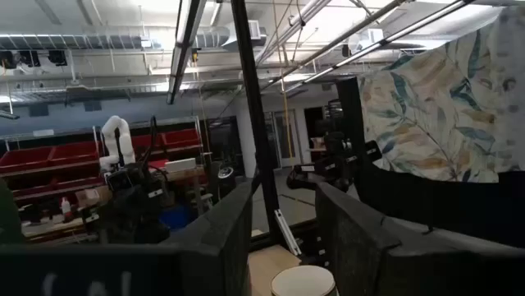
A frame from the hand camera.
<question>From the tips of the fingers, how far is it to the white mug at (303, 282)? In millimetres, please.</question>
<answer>Approx. 325mm</answer>
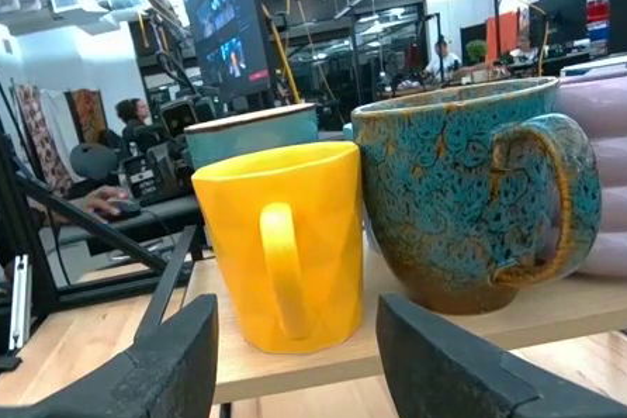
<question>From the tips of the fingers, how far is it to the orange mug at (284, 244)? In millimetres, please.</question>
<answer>Approx. 76mm</answer>
